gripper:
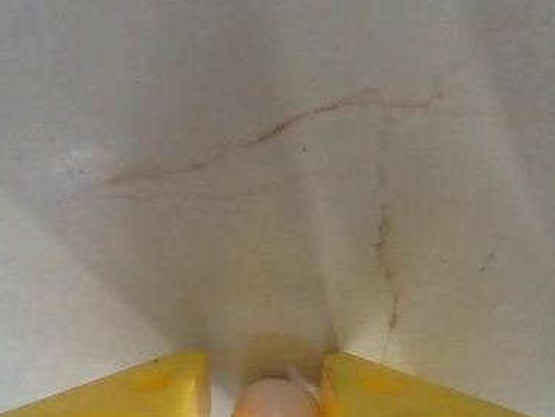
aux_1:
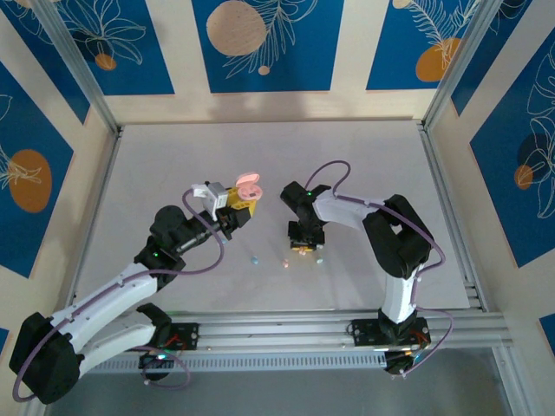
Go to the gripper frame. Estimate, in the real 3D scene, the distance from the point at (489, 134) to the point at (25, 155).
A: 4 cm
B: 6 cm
B
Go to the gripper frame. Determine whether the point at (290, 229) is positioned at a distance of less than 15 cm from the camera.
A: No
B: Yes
B
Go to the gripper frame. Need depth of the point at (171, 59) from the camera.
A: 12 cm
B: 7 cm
B
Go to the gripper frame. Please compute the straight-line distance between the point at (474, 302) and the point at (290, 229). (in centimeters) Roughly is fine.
3 cm
